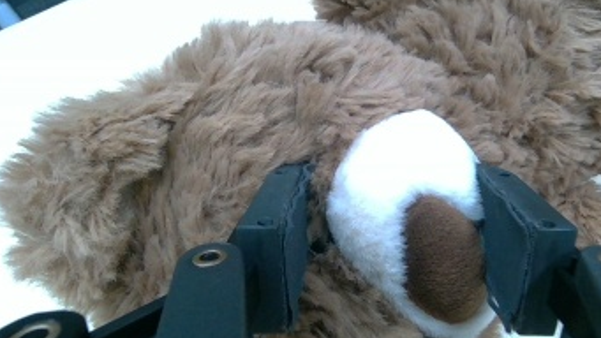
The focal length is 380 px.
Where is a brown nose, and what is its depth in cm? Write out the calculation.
Pixel: (443, 256)
Edges: (439, 197), (447, 321)
Apparent size = √((447 − 439)² + (321 − 197)²) = 124 px
True size ≈ 2.7 cm
Distance from the camera = focal length × true size ÷ apparent size = 380 × 2.7 ÷ 124 = 8.3 cm
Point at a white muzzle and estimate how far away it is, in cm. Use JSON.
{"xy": [404, 203], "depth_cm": 8.1}
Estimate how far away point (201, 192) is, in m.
0.09
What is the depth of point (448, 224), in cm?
8.2
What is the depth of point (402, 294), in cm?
8.3
